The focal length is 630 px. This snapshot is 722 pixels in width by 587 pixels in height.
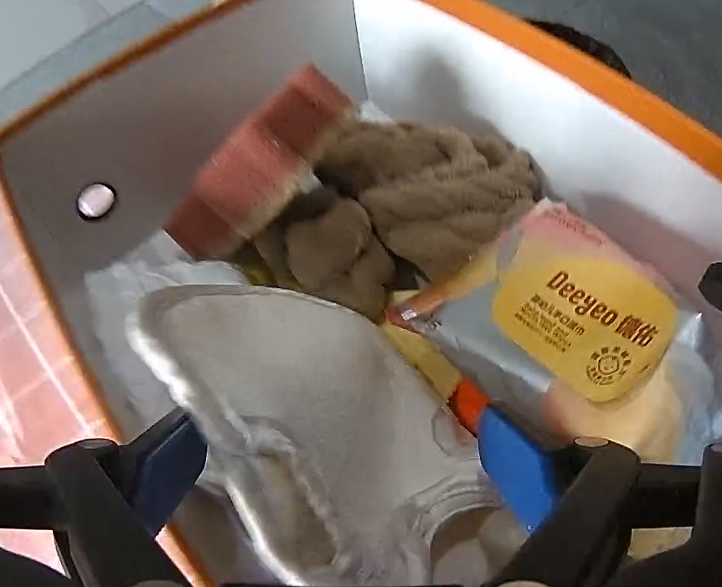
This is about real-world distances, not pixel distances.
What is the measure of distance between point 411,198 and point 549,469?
0.16 meters

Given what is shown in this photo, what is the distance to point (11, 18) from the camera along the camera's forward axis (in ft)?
3.65

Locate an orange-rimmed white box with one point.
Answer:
[607, 126]

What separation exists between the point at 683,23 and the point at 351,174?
45.53 inches

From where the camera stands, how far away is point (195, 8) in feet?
4.19

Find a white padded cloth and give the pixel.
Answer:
(305, 402)

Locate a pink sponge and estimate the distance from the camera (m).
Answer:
(255, 175), 0.219 m

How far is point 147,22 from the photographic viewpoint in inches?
49.94

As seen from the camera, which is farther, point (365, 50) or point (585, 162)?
point (365, 50)

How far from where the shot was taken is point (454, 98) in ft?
0.98

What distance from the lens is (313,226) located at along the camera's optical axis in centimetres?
24.0

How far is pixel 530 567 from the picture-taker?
6.4 cm

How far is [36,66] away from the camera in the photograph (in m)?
1.23

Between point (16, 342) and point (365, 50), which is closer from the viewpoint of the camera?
point (16, 342)

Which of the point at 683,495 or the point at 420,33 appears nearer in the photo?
the point at 683,495

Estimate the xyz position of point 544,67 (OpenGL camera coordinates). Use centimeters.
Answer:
(7.6, 9.2, -23.8)

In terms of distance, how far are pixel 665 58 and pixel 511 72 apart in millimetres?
963

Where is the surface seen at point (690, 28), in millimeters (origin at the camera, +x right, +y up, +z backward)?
(671, 523, -1052)

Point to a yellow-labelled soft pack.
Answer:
[581,317]

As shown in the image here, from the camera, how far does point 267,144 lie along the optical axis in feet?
0.69

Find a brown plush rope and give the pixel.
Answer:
(423, 193)

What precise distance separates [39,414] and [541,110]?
0.882ft
